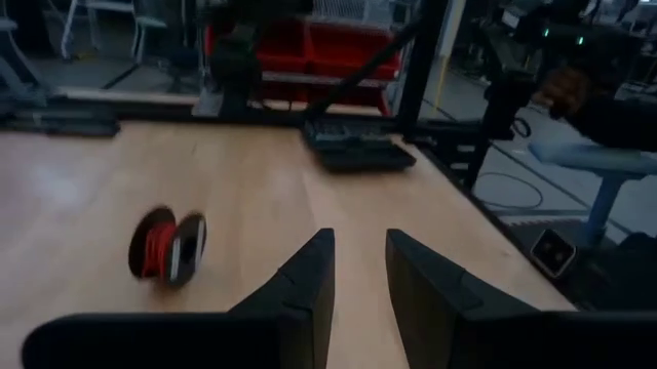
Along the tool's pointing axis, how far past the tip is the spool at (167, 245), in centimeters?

13.7

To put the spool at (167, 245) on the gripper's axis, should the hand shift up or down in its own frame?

down

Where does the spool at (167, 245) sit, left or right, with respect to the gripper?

left

